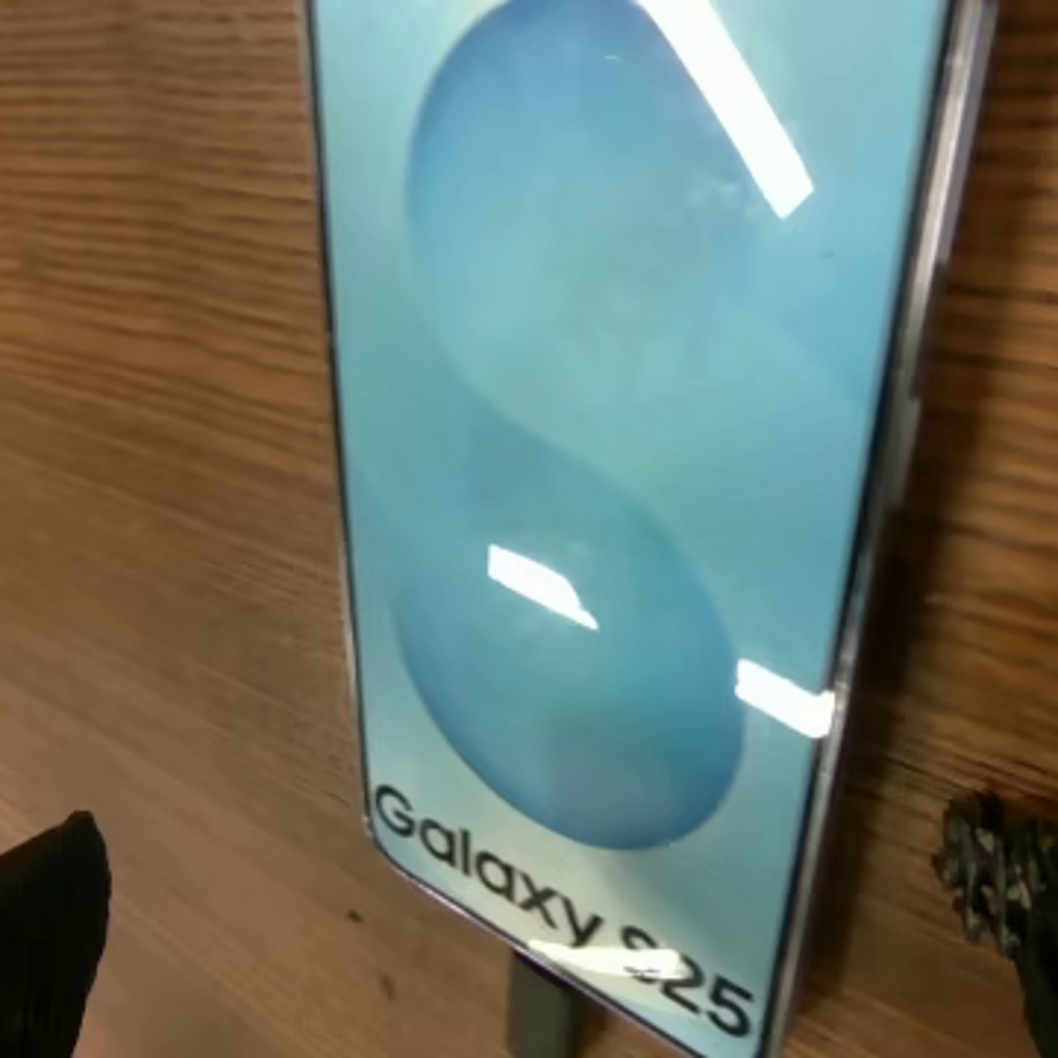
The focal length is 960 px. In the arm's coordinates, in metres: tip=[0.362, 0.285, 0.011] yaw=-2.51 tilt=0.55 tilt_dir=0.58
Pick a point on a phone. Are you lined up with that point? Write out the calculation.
Phone: pixel (645, 177)
Spot straight below the gripper: (645, 784)
Error right in the image ~ -0.004 m
Error up in the image ~ 0.065 m
Image right, in the arm's axes = (cos(yaw), sin(yaw)) = (cos(-2.51), sin(-2.51)) = (-0.807, -0.590)
Image up, in the arm's axes = (-sin(yaw), cos(yaw)) = (0.590, -0.807)
Move = error right * image right + error up * image up = -0.004 * (-0.807, -0.590) + 0.065 * (0.590, -0.807) = (0.042, -0.050) m
Goal = tip + move = (0.362, 0.285) + (0.042, -0.050) = (0.404, 0.235) m
Length of the move = sqrt(0.042**2 + (-0.050)**2) = 0.065 m
Lined up (within 0.02 m)? 0.065 >= 0.02, so no
